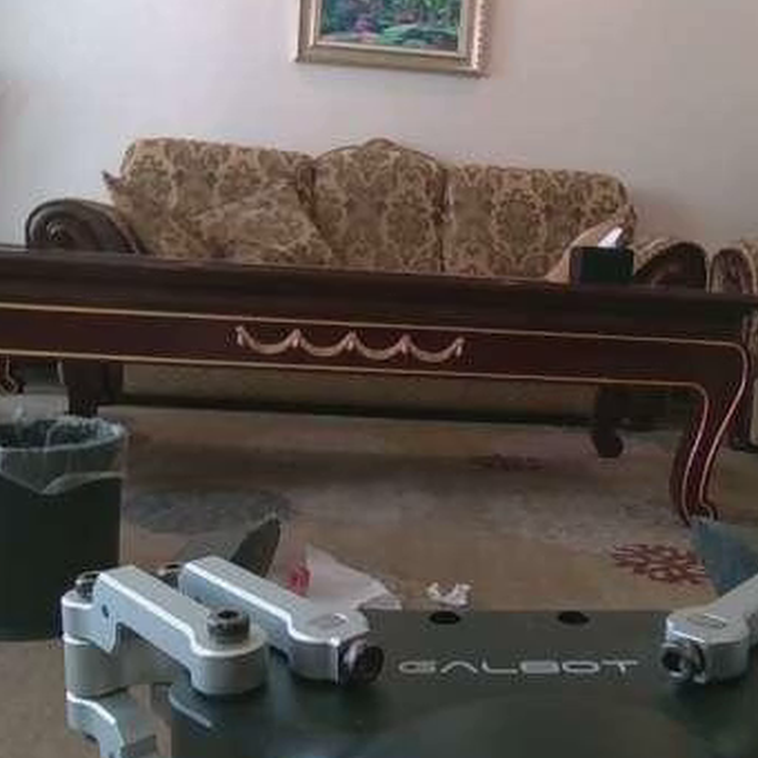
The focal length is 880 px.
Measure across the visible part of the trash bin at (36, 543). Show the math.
True span: about 32.6 cm
Edge pixels: (31, 639), (44, 422)
Apparent span = sqrt((44 - 31)^2 + (639 - 422)^2) = 217 px
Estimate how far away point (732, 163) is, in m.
3.929
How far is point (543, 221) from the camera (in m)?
3.528
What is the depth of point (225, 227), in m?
3.239
